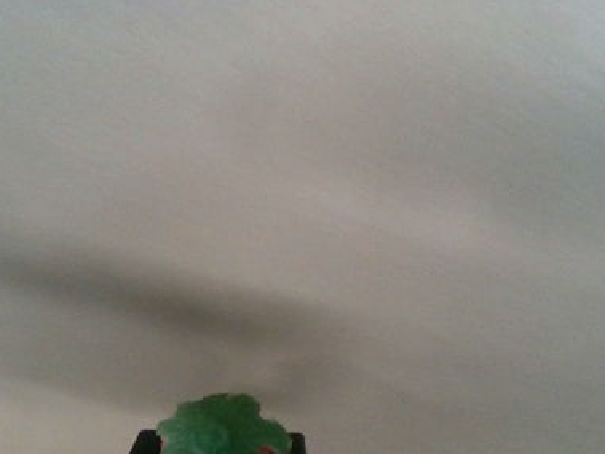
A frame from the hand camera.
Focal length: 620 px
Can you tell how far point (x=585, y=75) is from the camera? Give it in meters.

0.147 meters

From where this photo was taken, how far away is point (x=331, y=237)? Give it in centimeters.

16.4 centimeters

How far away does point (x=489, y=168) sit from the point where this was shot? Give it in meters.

0.155 meters

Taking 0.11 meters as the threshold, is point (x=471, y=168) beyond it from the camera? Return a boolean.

True

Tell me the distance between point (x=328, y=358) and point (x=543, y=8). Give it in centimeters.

10.3 centimeters

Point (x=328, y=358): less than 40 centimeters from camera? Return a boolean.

True

